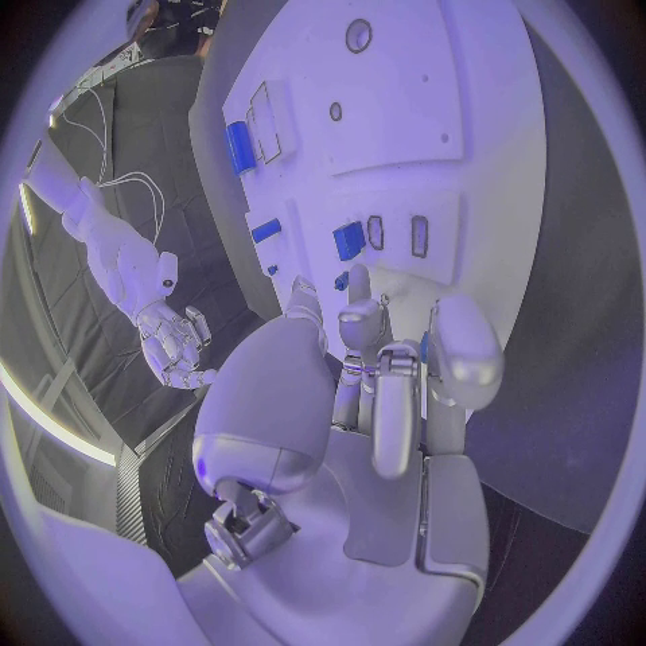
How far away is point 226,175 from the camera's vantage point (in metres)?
0.31

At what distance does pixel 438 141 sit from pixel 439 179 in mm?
20

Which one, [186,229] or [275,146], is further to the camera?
[186,229]

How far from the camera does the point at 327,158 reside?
0.432ft

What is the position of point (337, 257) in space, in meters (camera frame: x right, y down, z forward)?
(0.012, -0.057, 0.192)

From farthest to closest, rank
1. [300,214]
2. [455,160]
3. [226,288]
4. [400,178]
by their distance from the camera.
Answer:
[226,288]
[300,214]
[400,178]
[455,160]

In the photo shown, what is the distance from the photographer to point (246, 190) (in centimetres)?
26.8

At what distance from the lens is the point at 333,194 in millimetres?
153

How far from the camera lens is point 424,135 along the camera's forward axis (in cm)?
7.6

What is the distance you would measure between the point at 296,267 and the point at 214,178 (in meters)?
0.37

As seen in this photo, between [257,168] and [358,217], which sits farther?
[257,168]

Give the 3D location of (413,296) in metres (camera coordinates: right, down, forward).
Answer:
(0.075, -0.019, 0.146)

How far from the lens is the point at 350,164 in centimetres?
12.1

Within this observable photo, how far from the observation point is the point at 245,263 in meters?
0.47

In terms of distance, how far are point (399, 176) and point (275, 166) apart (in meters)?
0.16

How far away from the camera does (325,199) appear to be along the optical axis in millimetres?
163

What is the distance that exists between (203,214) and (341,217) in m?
1.04

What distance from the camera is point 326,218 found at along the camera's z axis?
174 millimetres

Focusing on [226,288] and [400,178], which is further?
[226,288]

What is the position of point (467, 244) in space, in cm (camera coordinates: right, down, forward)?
(9.1, -4.1, 9.3)

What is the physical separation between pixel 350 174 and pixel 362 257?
0.06 m

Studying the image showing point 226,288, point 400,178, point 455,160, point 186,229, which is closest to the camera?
point 455,160
